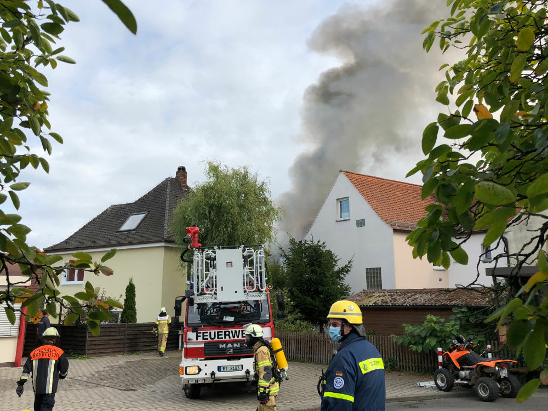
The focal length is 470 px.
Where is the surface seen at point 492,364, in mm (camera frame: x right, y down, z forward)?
(5233, 3801, 11288)

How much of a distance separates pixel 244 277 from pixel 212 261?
0.99 meters

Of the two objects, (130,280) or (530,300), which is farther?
(130,280)

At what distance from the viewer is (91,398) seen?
472 inches

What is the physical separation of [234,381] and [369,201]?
1809cm

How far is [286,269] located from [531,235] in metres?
12.0

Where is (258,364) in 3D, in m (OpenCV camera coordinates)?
(-0.24, 2.57, 7.66)

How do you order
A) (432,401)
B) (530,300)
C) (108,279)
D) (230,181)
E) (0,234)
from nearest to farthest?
1. (530,300)
2. (0,234)
3. (432,401)
4. (230,181)
5. (108,279)

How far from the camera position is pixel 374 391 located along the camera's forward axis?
3840 mm

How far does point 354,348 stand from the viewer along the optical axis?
3931mm

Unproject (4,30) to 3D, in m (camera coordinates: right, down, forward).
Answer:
(-1.78, -1.15, 3.13)

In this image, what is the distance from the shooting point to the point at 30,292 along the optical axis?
3.05 metres

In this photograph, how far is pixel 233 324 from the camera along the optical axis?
11.3 meters

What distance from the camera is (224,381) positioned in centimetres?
1088

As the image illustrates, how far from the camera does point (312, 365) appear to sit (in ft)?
57.8

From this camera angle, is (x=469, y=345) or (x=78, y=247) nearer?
(x=469, y=345)

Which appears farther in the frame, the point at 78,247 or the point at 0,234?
the point at 78,247

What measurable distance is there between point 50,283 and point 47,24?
1.39 m

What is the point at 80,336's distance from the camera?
1939 cm

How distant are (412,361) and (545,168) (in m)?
14.4

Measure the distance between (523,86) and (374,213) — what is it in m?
24.6

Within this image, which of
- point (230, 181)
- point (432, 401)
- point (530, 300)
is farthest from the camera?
point (230, 181)

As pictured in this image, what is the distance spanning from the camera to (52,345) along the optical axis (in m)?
7.86
